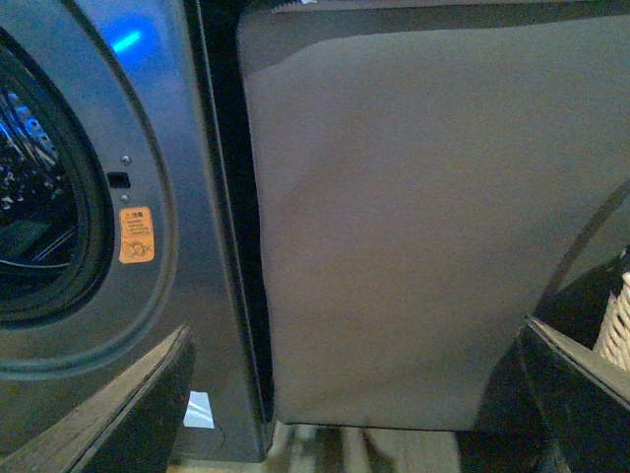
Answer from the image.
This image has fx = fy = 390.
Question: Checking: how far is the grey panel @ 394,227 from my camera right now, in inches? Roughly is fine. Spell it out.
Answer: Fifteen inches

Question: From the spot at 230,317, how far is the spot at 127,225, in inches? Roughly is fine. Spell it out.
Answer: Six inches

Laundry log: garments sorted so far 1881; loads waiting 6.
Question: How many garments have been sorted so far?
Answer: So far, 1881 garments have been sorted.

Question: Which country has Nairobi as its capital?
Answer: Kenya

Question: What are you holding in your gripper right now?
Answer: Nothing

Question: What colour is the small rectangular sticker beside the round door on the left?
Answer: The sticker is orange.

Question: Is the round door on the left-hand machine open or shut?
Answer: Shut

